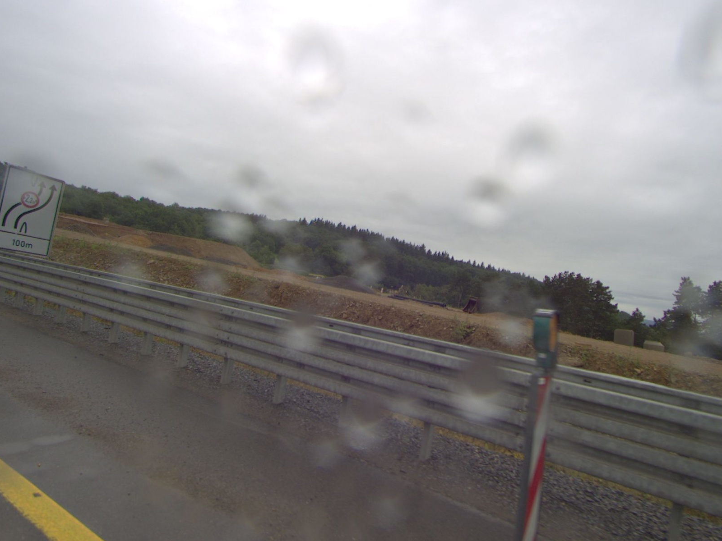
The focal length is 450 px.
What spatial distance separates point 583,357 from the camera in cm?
1043

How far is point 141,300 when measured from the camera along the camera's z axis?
23.0 feet

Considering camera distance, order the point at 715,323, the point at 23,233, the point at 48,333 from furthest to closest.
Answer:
the point at 715,323
the point at 23,233
the point at 48,333

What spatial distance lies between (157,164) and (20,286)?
487cm

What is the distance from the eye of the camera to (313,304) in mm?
15713

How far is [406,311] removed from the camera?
14.0m

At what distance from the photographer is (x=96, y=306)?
315 inches

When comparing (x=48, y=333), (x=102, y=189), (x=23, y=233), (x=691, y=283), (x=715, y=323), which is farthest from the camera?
(x=691, y=283)

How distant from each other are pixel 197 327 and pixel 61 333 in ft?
10.8

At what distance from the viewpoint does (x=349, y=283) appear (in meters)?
35.5

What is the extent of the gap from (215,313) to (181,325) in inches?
27.7

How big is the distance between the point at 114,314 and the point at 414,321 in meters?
8.19

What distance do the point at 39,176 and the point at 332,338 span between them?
36.3 ft

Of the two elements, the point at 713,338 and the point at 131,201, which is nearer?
the point at 131,201

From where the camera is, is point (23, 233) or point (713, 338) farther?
point (713, 338)

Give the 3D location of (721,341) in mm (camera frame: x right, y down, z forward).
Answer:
(53681, 10187, 62626)

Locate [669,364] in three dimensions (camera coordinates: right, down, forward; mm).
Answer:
(7399, 2165, 10157)

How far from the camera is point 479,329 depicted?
12366mm

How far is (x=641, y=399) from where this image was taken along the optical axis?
8929mm

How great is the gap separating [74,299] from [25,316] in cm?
127

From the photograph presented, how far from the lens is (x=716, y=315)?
64.5m

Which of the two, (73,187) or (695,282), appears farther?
(695,282)

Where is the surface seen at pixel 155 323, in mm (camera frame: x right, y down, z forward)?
(-3055, 775, 6875)
